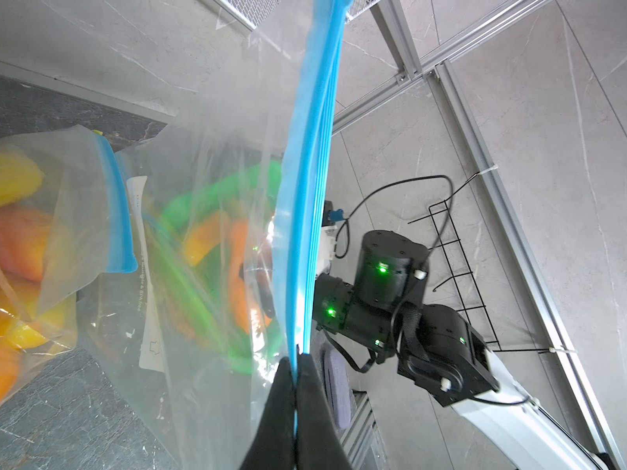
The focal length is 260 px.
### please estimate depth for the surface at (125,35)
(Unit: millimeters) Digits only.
342

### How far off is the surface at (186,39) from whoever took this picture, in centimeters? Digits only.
38.2

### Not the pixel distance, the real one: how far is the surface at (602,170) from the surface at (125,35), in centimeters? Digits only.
85.5

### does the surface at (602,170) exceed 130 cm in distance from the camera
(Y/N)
N

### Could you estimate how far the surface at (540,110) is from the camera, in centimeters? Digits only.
57.8

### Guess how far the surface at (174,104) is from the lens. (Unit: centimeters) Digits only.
49.2

